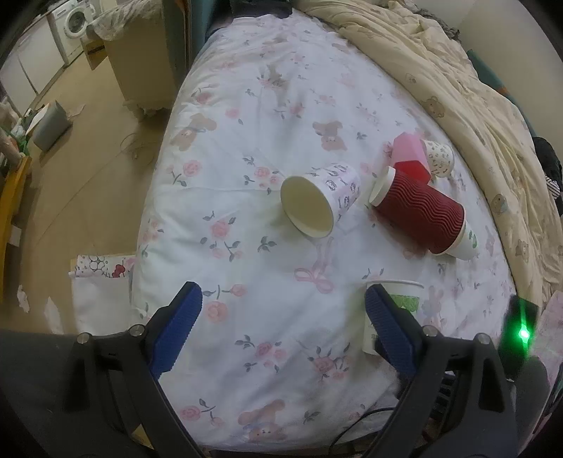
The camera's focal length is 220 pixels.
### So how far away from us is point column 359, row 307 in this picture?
It's 0.231 meters away.

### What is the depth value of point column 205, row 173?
Roughly 0.226 meters from the viewpoint.

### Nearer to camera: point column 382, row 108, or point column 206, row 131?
Point column 206, row 131 is closer.

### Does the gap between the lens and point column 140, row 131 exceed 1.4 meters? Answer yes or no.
No

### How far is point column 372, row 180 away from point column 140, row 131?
Around 0.946 meters.

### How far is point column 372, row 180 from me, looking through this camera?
0.294 meters, roughly.

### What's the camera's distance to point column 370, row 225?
Close to 0.269 meters.

